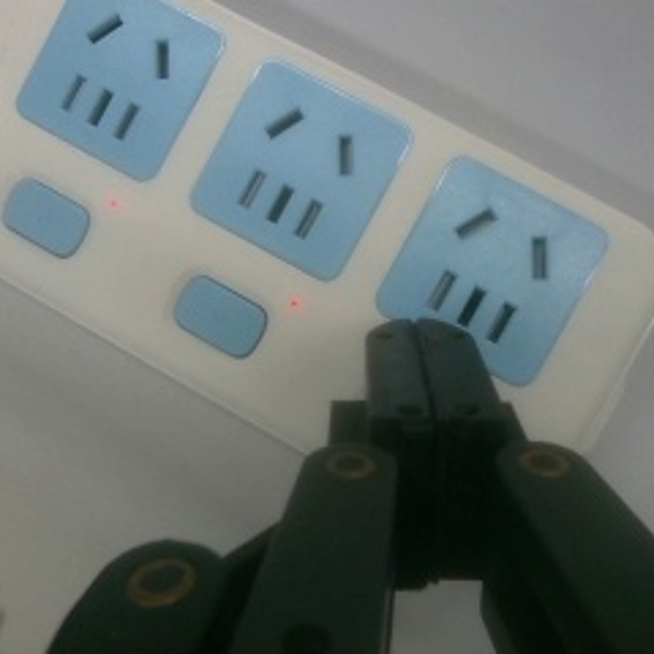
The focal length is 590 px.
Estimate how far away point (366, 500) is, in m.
0.07
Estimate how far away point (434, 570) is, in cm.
8.1
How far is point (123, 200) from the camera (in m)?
0.12
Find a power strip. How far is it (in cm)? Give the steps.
Position in the image: (203, 189)
Opposite edges: (169, 375), (331, 63)
Size in pixels = √((331 − 169)² + (375 − 63)²) = 352 px
Physical size ≈ 6.9 cm
Depth = focal length × physical size / size in pixels = 590 × 6.9 / 352 = 11.6 cm
